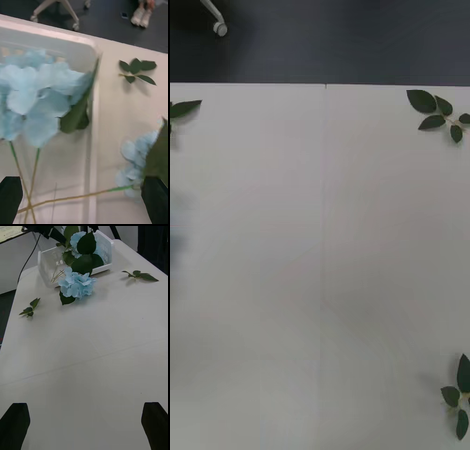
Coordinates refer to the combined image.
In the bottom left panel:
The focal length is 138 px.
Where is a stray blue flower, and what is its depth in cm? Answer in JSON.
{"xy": [75, 286], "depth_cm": 53.2}
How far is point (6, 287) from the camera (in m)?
2.353
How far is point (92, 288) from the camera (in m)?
0.584
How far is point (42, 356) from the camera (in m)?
0.450
